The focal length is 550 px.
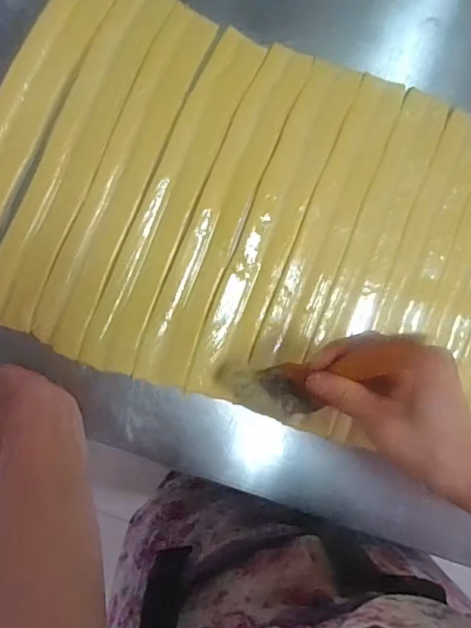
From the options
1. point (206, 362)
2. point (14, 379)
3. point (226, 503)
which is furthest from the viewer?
point (226, 503)

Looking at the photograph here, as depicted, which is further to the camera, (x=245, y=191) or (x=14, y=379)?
(x=245, y=191)

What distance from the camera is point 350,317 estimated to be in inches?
19.58

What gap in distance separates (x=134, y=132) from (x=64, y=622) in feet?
1.197

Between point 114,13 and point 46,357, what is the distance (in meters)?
0.301

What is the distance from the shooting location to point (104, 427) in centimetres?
46.6

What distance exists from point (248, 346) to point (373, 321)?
0.121 m

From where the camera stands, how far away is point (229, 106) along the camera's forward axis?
18.80 inches

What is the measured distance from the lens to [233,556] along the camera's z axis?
0.446m

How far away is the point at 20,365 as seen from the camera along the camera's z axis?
0.447 m

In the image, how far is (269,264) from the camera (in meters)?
0.481

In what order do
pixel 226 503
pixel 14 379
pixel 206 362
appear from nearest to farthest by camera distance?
pixel 14 379 < pixel 206 362 < pixel 226 503

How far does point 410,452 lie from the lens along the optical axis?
1.081 ft

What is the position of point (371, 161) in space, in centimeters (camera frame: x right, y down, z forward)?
(12.3, -13.8, 49.0)

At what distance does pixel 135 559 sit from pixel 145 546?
0.051 ft

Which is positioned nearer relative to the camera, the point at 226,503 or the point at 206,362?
the point at 206,362

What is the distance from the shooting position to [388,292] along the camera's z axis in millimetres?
503

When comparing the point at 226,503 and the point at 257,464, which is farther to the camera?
the point at 226,503

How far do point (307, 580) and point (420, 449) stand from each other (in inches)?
5.17

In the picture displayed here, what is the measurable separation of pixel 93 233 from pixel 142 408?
0.513 ft

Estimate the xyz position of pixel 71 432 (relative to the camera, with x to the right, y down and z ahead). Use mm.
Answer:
(-119, 86, 397)

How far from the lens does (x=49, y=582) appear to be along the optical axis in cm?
28.4

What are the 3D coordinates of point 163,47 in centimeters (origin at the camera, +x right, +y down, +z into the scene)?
(-6.3, -23.3, 46.9)
